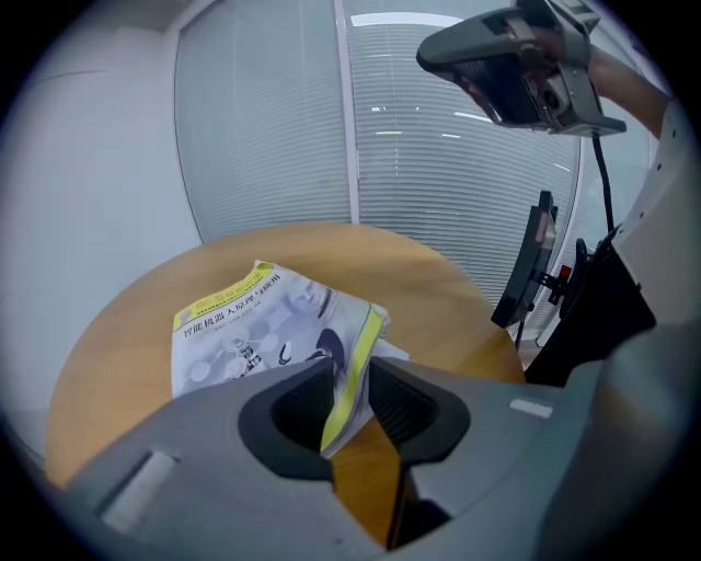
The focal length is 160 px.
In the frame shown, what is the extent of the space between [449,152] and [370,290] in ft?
2.19

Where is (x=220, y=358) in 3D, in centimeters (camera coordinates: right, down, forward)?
(-13.5, 8.3, 13.6)

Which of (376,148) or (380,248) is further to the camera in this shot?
(376,148)

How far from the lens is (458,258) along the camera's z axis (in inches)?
27.24

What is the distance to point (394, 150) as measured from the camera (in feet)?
1.74

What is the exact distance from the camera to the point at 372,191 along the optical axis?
0.63 metres

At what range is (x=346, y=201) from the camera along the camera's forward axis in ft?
2.19

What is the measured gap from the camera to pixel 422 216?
25.20 inches

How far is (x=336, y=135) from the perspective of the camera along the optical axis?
0.53 metres

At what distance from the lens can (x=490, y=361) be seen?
0.423 feet

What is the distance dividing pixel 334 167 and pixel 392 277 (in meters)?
0.59

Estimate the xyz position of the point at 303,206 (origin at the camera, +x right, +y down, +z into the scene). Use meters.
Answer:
(-0.213, -0.340, 0.713)

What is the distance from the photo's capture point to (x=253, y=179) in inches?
26.42

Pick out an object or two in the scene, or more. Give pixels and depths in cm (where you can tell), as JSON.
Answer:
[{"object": "black stand", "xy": [535, 268]}, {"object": "book", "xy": [253, 329], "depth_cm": 17.2}]

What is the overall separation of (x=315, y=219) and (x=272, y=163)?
33.9 centimetres

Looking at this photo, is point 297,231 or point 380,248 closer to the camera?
point 380,248

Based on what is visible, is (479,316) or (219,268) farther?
(219,268)

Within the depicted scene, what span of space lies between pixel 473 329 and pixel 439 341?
0.169 feet
